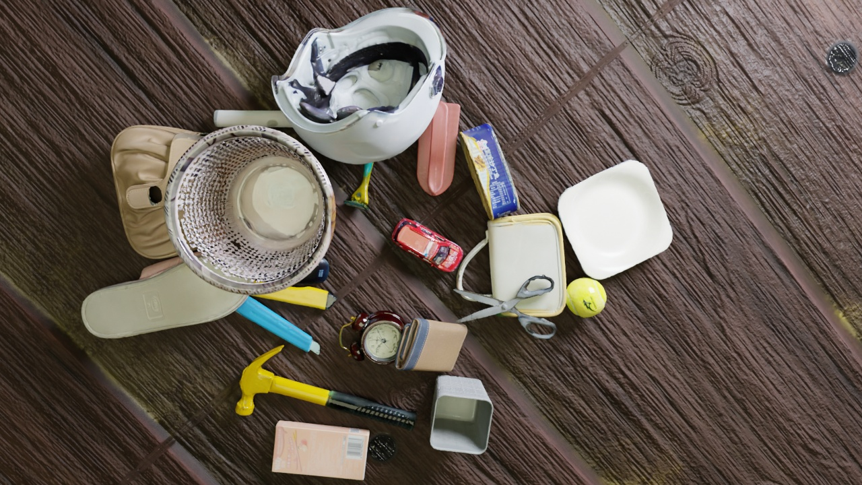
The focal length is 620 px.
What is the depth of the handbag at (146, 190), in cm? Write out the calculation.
Edges: (170, 126), (141, 255)
Real size across the line of sight ≈ 20.3 cm
Apparent size = √((170 − 141)² + (255 − 126)²) = 132 px
Distance from the camera = focal length × real size ÷ apparent size = 620 × 20.3 ÷ 132 = 95.3 cm
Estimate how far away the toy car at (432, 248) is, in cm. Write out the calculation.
Edges: (394, 227), (459, 264)
Real size across the line of sight ≈ 12.1 cm
Apparent size = √((459 − 394)² + (264 − 227)²) = 75 px
Distance from the camera = focal length × real size ÷ apparent size = 620 × 12.1 ÷ 75 = 100.0 cm
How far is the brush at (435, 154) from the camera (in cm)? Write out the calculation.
Edges: (441, 101), (431, 195)
Real size across the line of sight ≈ 14.9 cm
Apparent size = √((441 − 431)² + (195 − 101)²) = 95 px
Distance from the camera = focal length × real size ÷ apparent size = 620 × 14.9 ÷ 95 = 97.2 cm
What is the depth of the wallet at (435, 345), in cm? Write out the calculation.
Edges: (399, 345), (462, 345)
Real size across the line of sight ≈ 10.2 cm
Apparent size = 462 − 399 = 63 px
Distance from the camera = focal length × real size ÷ apparent size = 620 × 10.2 ÷ 63 = 100.4 cm
